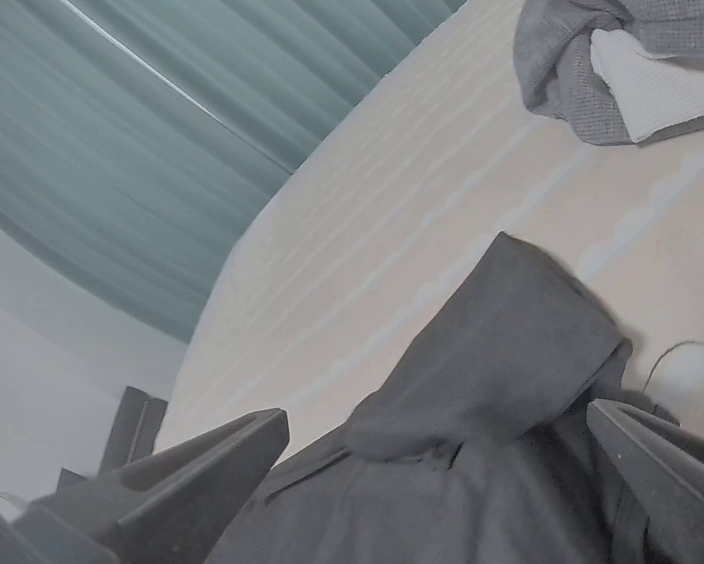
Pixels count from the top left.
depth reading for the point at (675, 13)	0.076 metres
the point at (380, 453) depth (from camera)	0.195 metres
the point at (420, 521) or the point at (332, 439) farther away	the point at (332, 439)
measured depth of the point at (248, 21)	1.043 metres
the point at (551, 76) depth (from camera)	0.199 metres
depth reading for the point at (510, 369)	0.144 metres
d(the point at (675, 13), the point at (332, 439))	0.346 metres
